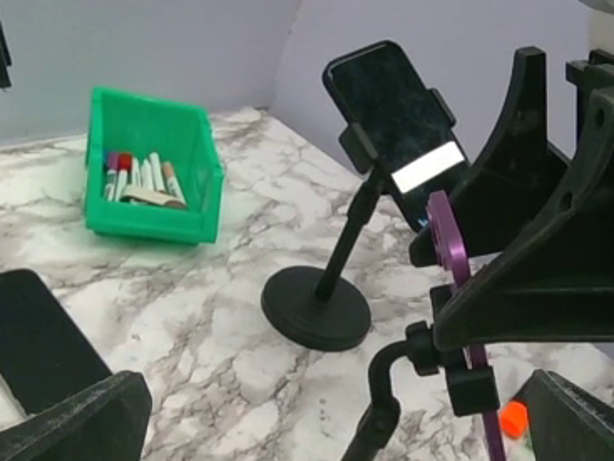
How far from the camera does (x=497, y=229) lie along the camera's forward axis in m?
0.341

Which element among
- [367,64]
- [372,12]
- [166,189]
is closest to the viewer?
[367,64]

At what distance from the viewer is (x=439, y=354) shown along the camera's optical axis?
309mm

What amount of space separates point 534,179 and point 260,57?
70.3 cm

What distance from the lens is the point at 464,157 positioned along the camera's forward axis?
0.518 m

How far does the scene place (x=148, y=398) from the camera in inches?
6.02

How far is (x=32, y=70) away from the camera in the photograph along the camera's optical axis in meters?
0.717

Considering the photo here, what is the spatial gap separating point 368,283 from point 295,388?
201mm

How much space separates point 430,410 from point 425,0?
0.524 m

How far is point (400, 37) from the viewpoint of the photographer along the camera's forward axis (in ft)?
2.897

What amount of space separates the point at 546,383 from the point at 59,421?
9.3 centimetres

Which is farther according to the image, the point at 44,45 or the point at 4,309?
the point at 44,45

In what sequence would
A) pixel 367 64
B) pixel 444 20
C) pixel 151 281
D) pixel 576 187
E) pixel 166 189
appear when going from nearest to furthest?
pixel 576 187 < pixel 367 64 < pixel 151 281 < pixel 166 189 < pixel 444 20

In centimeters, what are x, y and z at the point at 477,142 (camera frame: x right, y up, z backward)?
(22.1, 11.3, -85.0)

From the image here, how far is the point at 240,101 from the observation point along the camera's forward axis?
99.1 centimetres

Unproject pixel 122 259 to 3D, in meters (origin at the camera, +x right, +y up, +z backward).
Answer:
(-0.172, -0.029, -0.633)

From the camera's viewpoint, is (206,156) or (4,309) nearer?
(4,309)

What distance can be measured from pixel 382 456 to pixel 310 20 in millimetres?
657

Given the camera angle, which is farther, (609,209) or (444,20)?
(444,20)

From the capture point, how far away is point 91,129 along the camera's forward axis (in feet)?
2.149

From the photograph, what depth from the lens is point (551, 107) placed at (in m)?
0.779

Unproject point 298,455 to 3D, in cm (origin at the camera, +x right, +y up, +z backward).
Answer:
(-0.7, -17.7, -50.4)

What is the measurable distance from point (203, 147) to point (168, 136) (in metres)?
0.074
